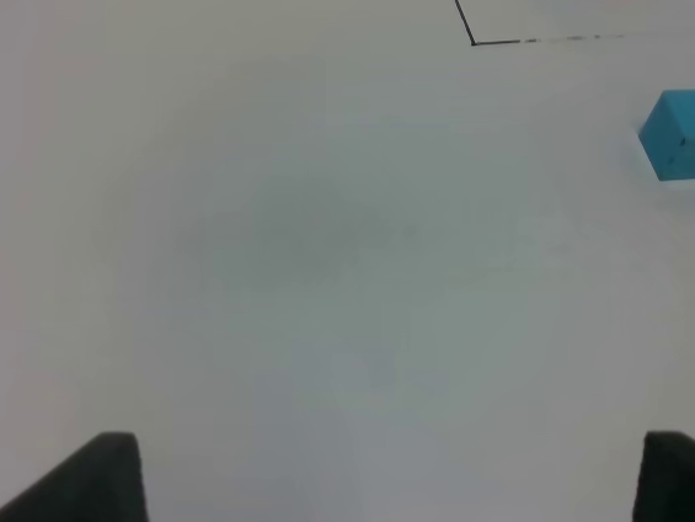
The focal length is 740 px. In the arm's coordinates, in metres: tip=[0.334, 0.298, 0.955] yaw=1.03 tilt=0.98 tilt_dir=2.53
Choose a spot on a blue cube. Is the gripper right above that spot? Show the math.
Blue cube: at (693, 134)
Going straight down, the gripper lands: below the image
Gap right in the image ≈ 0.184 m
Gap up in the image ≈ 0.236 m
Image right, in the arm's axes = (cos(yaw), sin(yaw)) = (cos(1.03), sin(1.03)) = (0.515, 0.857)
Image up, in the arm's axes = (-sin(yaw), cos(yaw)) = (-0.857, 0.515)
Move = gap right · image right + gap up · image up = 0.184 · (0.515, 0.857) + 0.236 · (-0.857, 0.515) = (-0.107, 0.279) m
Target = tip + move = (0.334, 0.298) + (-0.107, 0.279) = (0.227, 0.577) m
Length of the move = √((-0.107)² + 0.279²) = 0.299 m
Lined up (within 0.02 m)? 0.299 ≥ 0.02, so no
